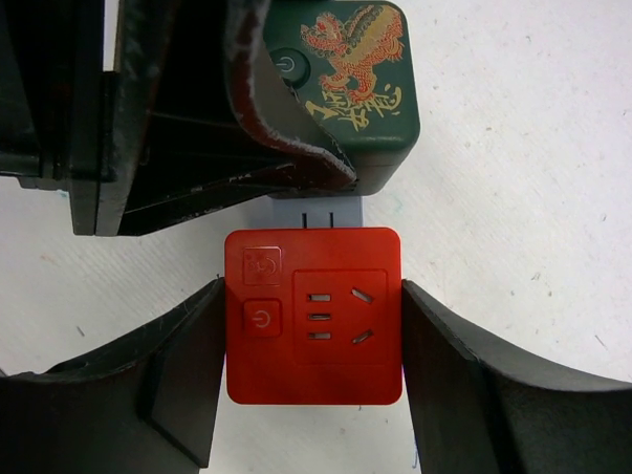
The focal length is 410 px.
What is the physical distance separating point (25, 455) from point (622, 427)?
0.069m

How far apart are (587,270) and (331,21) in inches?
9.58

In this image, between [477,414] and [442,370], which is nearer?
[477,414]

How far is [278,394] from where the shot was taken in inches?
5.11

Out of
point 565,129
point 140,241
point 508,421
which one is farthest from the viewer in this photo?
point 565,129

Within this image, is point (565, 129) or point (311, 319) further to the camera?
point (565, 129)

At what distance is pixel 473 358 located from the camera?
7.9cm

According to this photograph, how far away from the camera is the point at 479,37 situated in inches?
10.61

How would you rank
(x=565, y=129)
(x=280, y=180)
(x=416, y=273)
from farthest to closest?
(x=565, y=129) > (x=416, y=273) > (x=280, y=180)

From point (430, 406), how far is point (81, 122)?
0.099 meters

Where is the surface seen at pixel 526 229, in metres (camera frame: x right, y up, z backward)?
(0.138, 0.005, -0.268)

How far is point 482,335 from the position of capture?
9.4cm

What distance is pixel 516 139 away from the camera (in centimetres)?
27.0

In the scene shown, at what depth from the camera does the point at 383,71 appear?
0.437ft

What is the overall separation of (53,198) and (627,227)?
364mm

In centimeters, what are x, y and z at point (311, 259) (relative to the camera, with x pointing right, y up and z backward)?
(-0.1, -0.7, -13.5)

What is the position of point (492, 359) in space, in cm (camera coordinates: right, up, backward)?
(3.4, -2.3, -7.8)

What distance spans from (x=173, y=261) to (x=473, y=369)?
19.4 cm

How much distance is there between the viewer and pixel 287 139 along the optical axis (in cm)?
8.5

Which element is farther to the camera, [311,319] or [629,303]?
[629,303]

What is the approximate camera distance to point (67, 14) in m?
0.071

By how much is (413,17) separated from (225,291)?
223 millimetres

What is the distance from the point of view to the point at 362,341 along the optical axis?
0.431ft
